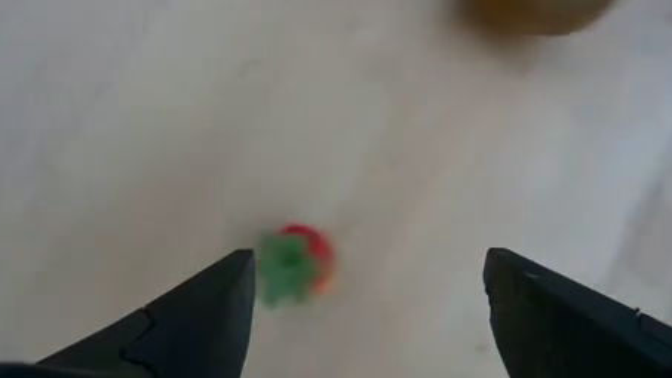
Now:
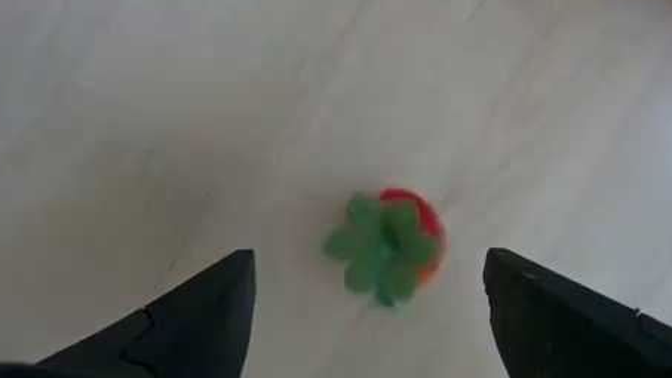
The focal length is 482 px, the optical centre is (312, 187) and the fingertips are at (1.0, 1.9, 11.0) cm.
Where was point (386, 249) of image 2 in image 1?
[287, 269]
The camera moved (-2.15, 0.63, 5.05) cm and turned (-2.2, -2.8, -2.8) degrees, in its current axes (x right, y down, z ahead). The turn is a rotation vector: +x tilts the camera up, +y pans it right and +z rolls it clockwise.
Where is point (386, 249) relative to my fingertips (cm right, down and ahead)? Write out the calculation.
Same point in image 1: (287, 269)
Lens distortion: small
Without the rotation = (287, 269) rotated by (2.2, 2.8, 2.8) degrees = (307, 249)
Disparity in x = 307 - 386 = -79 px
Pixels from centre = 307 - 312 = -5 px
Depth = (focal length · move right - pixels from centre · move ahead) / disparity = (482 · (-2.15) - (-5) · 5.05) / (-79) = (-1036.3 - (-25.25)) / (-79) = -1011.05 / (-79) = 12.8 cm
Right of the camera = (x - centre x) · depth / focal length = (386 - 312) · 12.8 / 482 = 2.0 cm
Down from the camera = (y - centre y) · depth / focal length = (249 - 187) · 12.8 / 482 = 1.6 cm
From the fingertips = (right, down, depth) - fingertips = (2.0, 1.6, 12.8) - (1.0, 1.9, 11.0) = (1.0, -0.3, 1.8) cm
Between the fingers? no
